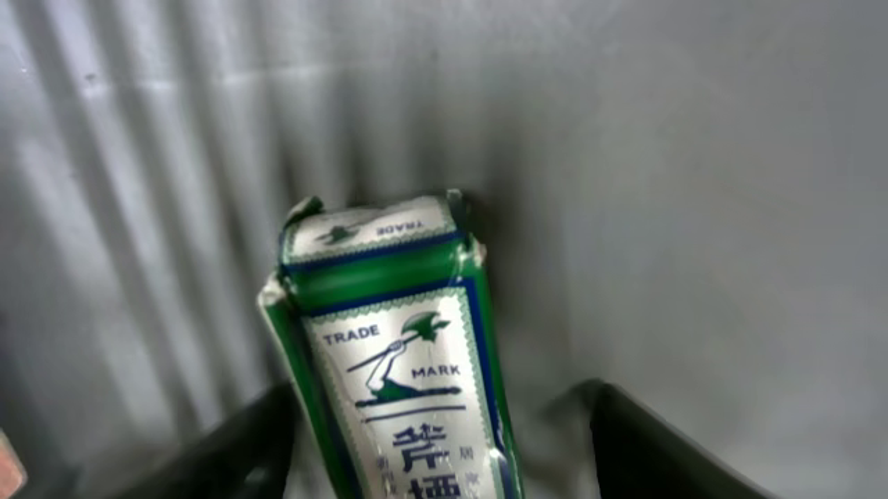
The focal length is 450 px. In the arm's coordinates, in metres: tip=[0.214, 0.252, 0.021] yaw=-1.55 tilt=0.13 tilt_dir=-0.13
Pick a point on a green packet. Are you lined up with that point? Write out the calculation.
Green packet: pixel (375, 297)
Spot straight below the gripper: (441, 409)
Error right in the image ≈ -0.009 m
Error up in the image ≈ 0.035 m
Image right, in the arm's axes = (cos(yaw), sin(yaw)) = (cos(-1.55), sin(-1.55)) = (0.021, -1.000)
Image up, in the arm's axes = (-sin(yaw), cos(yaw)) = (1.000, 0.021)
Move = error right × image right + error up × image up = -0.009 × (0.021, -1.000) + 0.035 × (1.000, 0.021) = (0.035, 0.010) m
Target = tip + move = (0.214, 0.252) + (0.035, 0.010) = (0.249, 0.262) m
Distance to move = √(0.035² + 0.010²) = 0.036 m
Lined up (within 0.02 m)? 0.036 ≥ 0.02, so no
